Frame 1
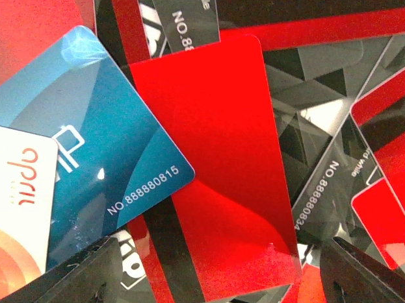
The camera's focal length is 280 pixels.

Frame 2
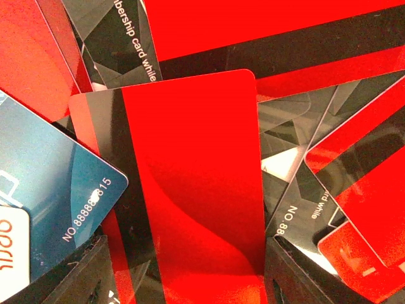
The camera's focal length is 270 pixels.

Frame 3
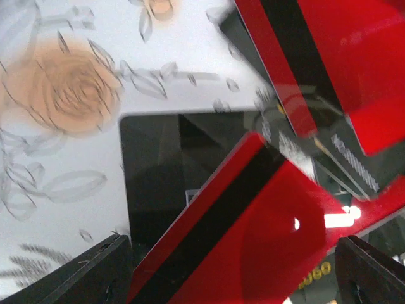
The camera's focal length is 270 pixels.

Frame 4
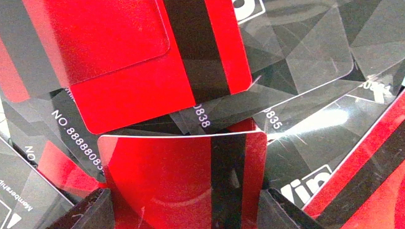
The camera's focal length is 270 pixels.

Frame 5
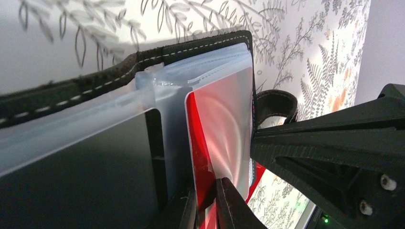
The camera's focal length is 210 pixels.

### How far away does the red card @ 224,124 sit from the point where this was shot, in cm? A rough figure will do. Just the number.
10

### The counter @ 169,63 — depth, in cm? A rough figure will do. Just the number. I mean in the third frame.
9

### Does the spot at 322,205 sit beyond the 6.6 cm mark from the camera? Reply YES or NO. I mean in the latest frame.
YES.

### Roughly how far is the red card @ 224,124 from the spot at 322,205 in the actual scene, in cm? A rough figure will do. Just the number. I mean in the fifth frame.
8

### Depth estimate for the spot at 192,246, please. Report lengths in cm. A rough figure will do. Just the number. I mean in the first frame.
10

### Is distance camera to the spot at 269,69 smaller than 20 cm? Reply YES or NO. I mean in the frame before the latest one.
YES.

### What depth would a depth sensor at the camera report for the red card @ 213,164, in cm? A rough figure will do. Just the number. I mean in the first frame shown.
9

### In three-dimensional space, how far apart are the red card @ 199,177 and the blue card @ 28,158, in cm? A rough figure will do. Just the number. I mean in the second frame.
5

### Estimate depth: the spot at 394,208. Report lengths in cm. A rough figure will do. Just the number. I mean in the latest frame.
9

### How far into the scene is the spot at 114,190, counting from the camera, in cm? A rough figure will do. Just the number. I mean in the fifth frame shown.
8

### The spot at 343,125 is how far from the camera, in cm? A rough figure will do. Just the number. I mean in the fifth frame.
11

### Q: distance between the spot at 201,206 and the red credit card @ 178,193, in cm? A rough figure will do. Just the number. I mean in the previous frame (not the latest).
1

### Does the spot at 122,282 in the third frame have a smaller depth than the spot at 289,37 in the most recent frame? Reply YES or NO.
YES.

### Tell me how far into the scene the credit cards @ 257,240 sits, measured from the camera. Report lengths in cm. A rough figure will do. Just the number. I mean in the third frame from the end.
10

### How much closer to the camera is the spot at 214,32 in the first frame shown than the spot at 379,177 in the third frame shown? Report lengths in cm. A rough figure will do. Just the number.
2

